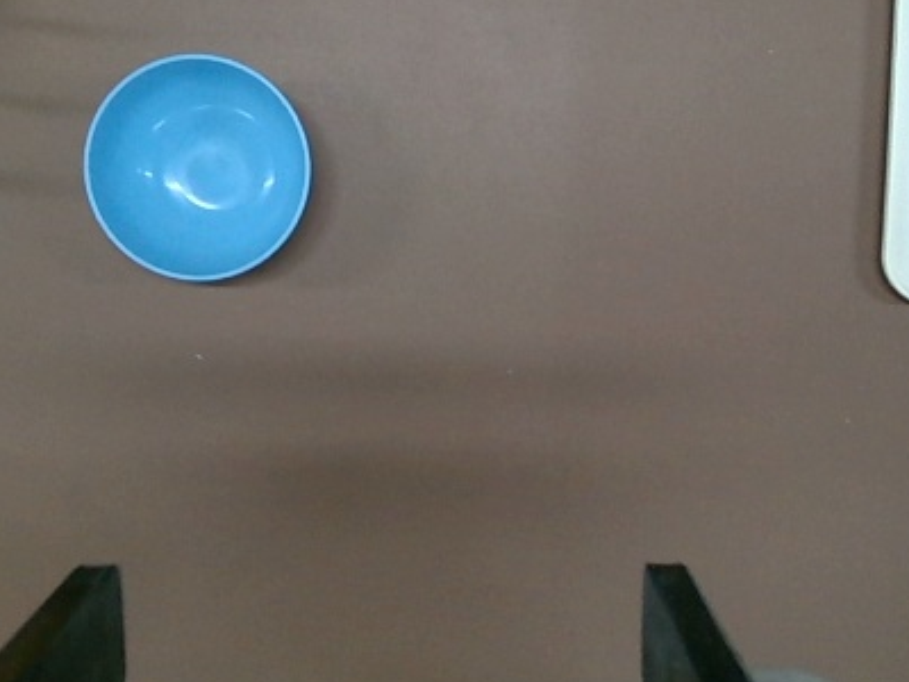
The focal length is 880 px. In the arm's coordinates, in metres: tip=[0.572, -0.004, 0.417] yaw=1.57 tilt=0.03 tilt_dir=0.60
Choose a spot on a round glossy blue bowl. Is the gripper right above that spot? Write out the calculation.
Round glossy blue bowl: pixel (198, 162)
Spot straight below the gripper: (417, 276)
Gap right in the image: about -0.138 m
Gap up in the image: about 0.078 m
Image right, in the arm's axes = (cos(yaw), sin(yaw)) = (cos(1.57), sin(1.57)) = (0.001, 1.000)
Image up, in the arm's axes = (-sin(yaw), cos(yaw)) = (-1.000, 0.001)
Move = gap right * image right + gap up * image up = -0.138 * (0.001, 1.000) + 0.078 * (-1.000, 0.001) = (-0.078, -0.138) m
New position = tip + move = (0.572, -0.004) + (-0.078, -0.138) = (0.494, -0.142) m
Length of the move = sqrt((-0.078)^2 + (-0.138)^2) = 0.159 m
Lined up (within 0.02 m)? 0.159 >= 0.02, so no
